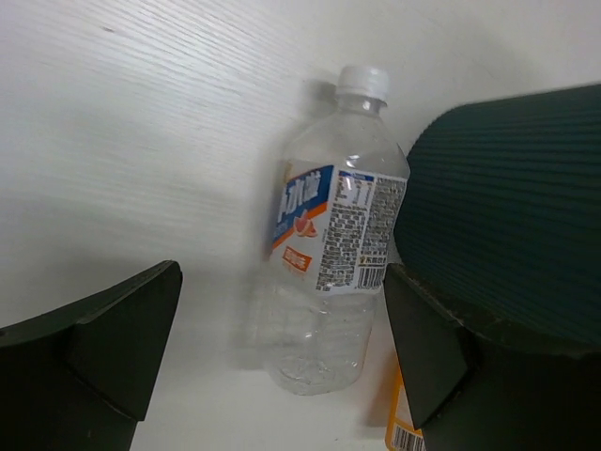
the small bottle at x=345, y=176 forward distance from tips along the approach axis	6 cm
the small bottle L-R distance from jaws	right 3 cm
